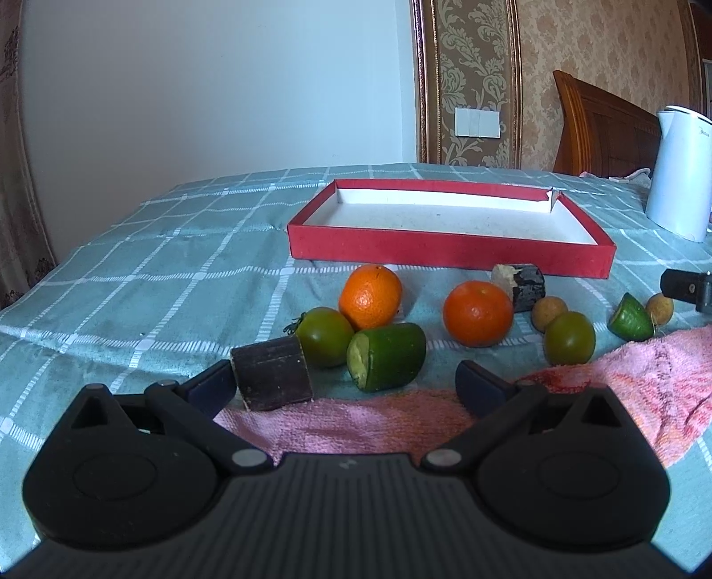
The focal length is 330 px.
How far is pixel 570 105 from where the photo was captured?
2.858 feet

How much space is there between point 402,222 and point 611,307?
0.788ft

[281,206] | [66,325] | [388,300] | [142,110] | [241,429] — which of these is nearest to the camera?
[241,429]

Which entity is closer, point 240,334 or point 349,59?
point 240,334

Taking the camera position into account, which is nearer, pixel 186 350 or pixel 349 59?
pixel 186 350

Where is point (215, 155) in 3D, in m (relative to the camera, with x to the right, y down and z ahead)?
(-0.369, -0.354, 0.831)

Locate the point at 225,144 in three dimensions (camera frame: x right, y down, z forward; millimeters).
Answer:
(-338, -382, 824)

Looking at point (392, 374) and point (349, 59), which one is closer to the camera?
point (392, 374)

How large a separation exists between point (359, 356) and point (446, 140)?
0.888m

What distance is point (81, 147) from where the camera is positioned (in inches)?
26.83

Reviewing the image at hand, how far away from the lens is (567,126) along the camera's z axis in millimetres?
916

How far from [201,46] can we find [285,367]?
93.5cm

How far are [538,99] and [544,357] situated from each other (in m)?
1.185

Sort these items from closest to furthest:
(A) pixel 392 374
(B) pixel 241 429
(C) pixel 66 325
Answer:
(B) pixel 241 429
(A) pixel 392 374
(C) pixel 66 325

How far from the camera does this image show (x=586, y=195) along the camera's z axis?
0.503 meters

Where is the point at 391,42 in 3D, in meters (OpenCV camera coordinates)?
(0.130, -0.701, 0.780)

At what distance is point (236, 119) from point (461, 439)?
0.936 meters

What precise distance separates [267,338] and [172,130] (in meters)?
0.841

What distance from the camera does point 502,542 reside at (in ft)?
0.116

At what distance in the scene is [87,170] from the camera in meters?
0.720

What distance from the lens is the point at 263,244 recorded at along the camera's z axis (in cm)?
33.8

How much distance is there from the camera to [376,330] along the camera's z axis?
161 millimetres

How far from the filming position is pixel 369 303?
188mm
